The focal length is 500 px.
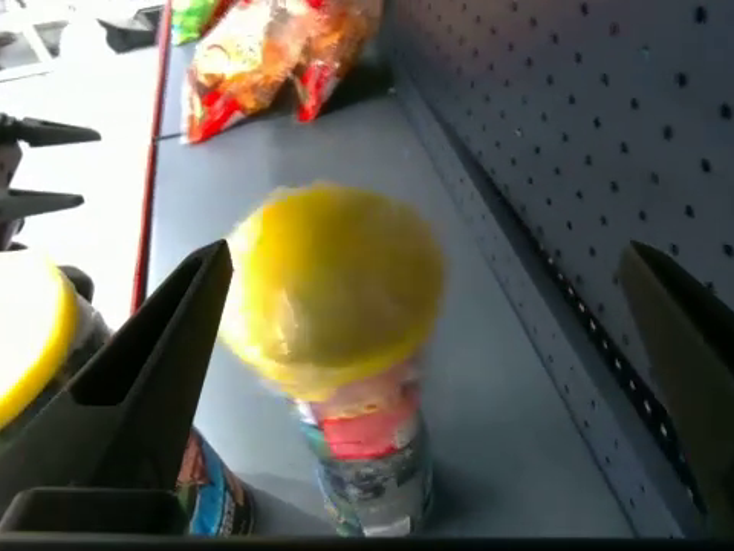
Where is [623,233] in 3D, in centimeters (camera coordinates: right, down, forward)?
(13.9, -2.3, 26.4)

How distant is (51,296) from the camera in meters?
0.153

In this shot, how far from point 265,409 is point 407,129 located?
350mm

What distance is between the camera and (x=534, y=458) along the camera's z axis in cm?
31.2

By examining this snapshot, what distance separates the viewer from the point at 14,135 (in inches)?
19.52

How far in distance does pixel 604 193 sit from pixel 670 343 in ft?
0.652

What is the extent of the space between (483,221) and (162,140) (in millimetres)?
403

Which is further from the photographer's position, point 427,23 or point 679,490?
point 427,23

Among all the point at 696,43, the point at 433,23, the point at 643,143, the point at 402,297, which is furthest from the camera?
the point at 433,23

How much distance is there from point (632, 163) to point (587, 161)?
38 millimetres

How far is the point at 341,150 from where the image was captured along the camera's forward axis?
1.799ft

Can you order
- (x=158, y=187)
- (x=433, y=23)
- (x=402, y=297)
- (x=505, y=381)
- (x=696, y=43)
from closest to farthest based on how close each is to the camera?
(x=402, y=297) → (x=696, y=43) → (x=505, y=381) → (x=433, y=23) → (x=158, y=187)

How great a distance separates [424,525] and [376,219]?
212 millimetres

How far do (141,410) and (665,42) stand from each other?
0.236 metres

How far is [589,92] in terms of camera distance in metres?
0.260

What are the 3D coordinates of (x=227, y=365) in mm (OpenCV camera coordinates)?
(-106, 68, 381)

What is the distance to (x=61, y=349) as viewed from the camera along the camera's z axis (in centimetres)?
14.6

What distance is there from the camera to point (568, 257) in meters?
0.324

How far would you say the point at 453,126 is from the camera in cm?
45.3

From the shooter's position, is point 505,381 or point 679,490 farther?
point 505,381

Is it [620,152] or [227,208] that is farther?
[227,208]

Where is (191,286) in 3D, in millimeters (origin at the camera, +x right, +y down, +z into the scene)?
(-36, 2, 104)

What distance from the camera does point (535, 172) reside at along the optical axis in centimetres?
33.6
